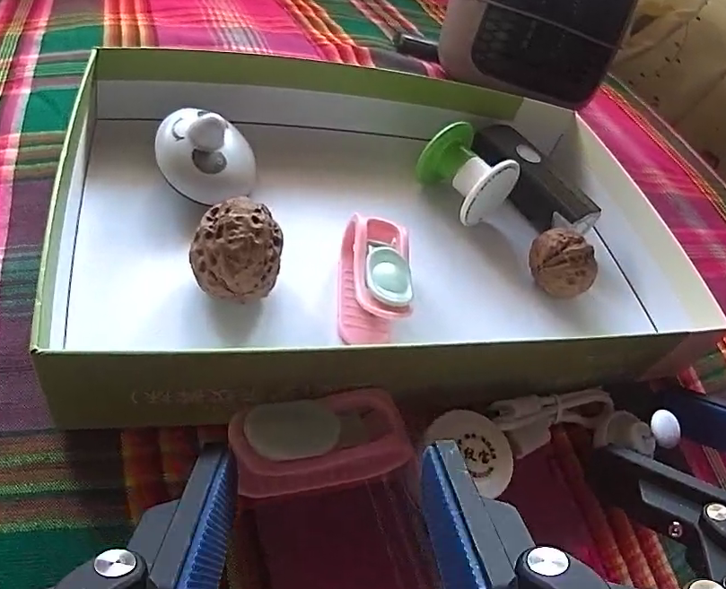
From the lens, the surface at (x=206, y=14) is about 30.4 centimeters away.
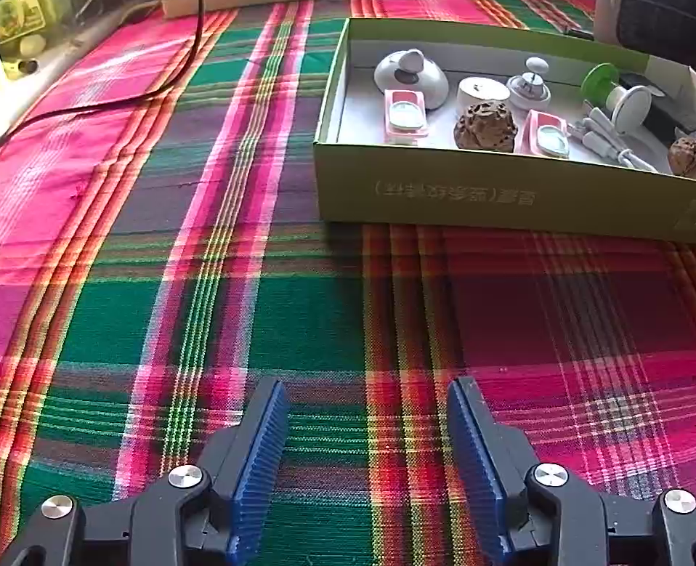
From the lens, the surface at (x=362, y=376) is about 13.1 centimeters away.
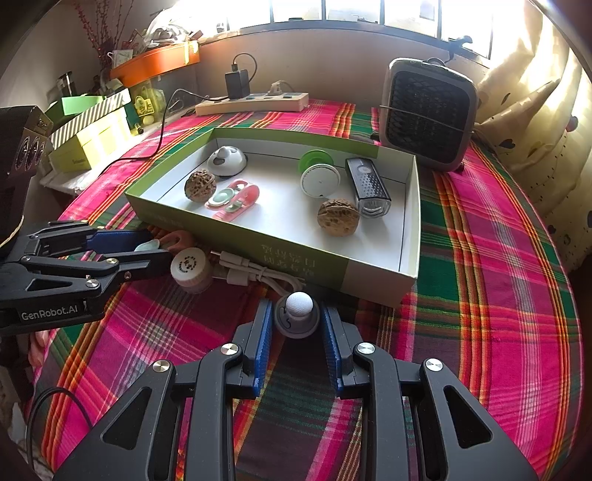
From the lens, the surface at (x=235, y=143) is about 25.2 centimeters away.
